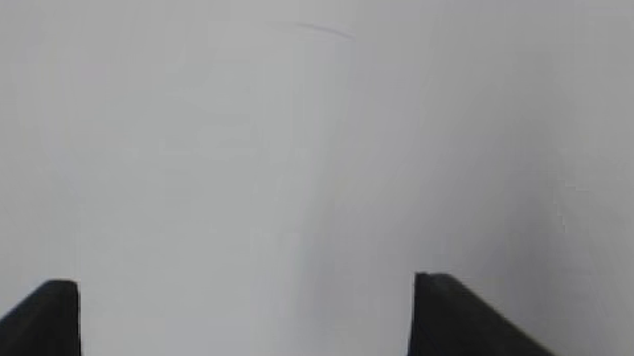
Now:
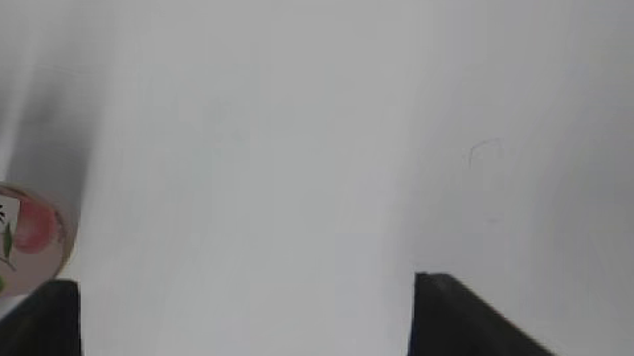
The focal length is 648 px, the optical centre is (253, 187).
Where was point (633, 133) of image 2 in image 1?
[412, 225]
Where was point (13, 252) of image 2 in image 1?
out of view
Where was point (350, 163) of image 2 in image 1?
[175, 252]
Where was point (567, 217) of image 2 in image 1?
[362, 300]
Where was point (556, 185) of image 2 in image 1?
[353, 271]
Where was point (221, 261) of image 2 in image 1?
hidden
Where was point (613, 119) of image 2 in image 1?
[396, 214]
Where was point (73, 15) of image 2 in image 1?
out of view
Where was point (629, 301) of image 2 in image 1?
out of view
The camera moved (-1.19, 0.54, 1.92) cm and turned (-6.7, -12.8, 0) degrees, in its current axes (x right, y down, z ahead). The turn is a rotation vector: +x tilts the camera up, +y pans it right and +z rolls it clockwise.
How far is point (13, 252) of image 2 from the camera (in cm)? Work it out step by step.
Same point in image 1: out of view, so can't triangulate
Estimated depth ≈ 35.8 cm
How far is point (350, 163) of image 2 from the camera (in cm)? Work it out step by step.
Same point in image 1: (175, 252)
Lens distortion: small
Corrected for the turn = (175, 252) rotated by (6.7, 12.8, 0) degrees = (321, 176)
Shift in x = 321 - 350 = -29 px
Pixels from centre = 321 - 253 = 68 px
Depth = (focal length · move right - pixels from centre · move ahead) / shift = (648 · (-1.19) - 68 · 1.92) / (-29) = (-771.12 - 130.56) / (-29) = -901.68 / (-29) = 31.1 cm
